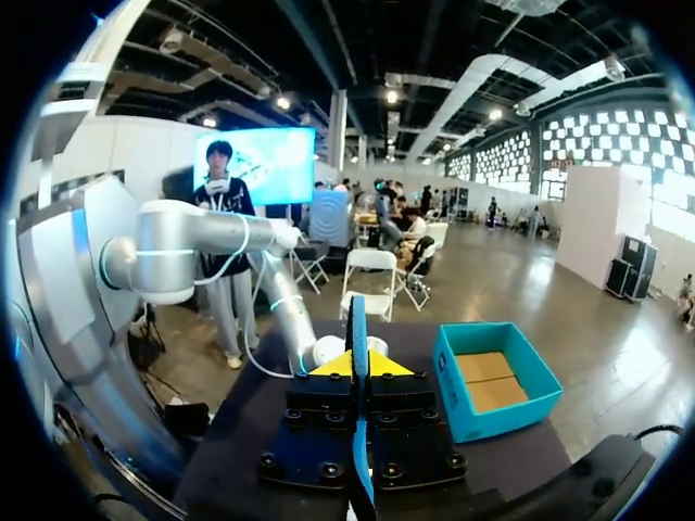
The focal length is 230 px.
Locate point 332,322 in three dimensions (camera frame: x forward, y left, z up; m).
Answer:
(0.957, 0.129, -0.241)

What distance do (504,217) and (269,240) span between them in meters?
8.229

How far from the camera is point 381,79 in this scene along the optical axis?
4.824 metres

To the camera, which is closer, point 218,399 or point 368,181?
point 218,399

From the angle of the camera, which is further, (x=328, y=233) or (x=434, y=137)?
(x=434, y=137)

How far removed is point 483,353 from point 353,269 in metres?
2.956

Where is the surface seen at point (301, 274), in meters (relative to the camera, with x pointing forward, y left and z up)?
(3.297, 0.908, -0.106)

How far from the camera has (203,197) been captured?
124.6 cm

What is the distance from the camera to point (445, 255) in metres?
4.593

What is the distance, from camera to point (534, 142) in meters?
5.050

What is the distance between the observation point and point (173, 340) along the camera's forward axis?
1.654m

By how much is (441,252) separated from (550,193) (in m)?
4.746

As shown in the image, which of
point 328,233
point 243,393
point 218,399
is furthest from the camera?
point 328,233

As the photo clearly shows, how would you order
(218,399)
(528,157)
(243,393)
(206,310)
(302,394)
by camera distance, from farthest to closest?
(528,157), (206,310), (218,399), (243,393), (302,394)

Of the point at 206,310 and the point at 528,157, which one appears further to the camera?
the point at 528,157

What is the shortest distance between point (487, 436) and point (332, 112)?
7.169 metres

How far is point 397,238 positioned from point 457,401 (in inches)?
122.59

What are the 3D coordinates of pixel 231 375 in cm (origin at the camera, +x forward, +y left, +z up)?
(147.3, 105.4, -87.1)

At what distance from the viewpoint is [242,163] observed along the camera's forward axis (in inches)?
59.62

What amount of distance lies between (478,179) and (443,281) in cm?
585.4

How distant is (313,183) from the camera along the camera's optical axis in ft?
5.788

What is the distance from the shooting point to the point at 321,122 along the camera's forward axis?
592.9 cm

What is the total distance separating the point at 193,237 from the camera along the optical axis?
331 millimetres
